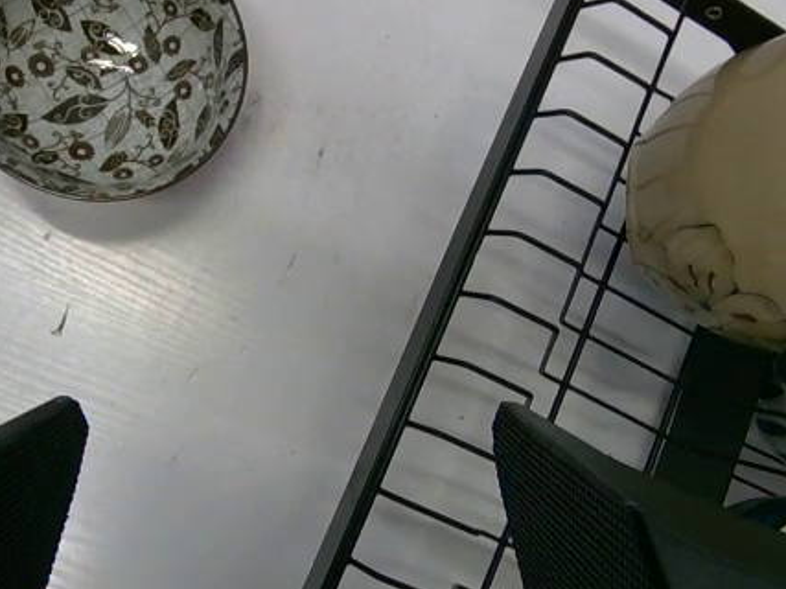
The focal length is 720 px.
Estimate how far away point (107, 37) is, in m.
0.322
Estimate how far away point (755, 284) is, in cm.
22.1
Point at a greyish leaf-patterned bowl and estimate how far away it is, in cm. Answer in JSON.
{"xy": [92, 43], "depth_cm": 32.2}
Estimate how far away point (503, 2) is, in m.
0.378
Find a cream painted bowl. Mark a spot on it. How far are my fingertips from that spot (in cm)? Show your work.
Where the fingertips would meet: at (285, 414), depth ≈ 14.9 cm
Cream painted bowl: at (728, 172), depth ≈ 21.7 cm
Forward = object depth - fingertip depth = 21.7 - 14.9 = 6.8 cm
Right of the fingertips ≈ 13.2 cm
Down from the fingertips ≈ -6.5 cm
Total distance = sqrt(forward^2 + right^2 + down^2) = sqrt(6.8^2 + 13.2^2 + (-6.5)^2) = 16.2 cm
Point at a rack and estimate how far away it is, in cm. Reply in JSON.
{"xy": [540, 315], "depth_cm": 37.2}
